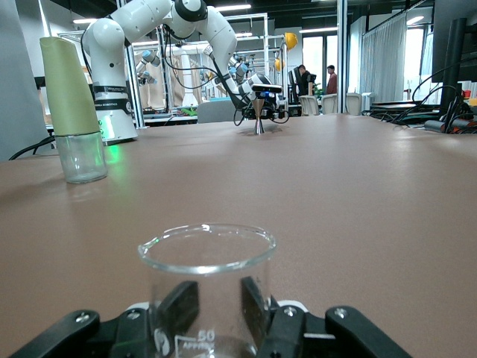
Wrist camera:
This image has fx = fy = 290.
Along the camera's viewing axis, the cup at (211, 301) is 103 millimetres out.
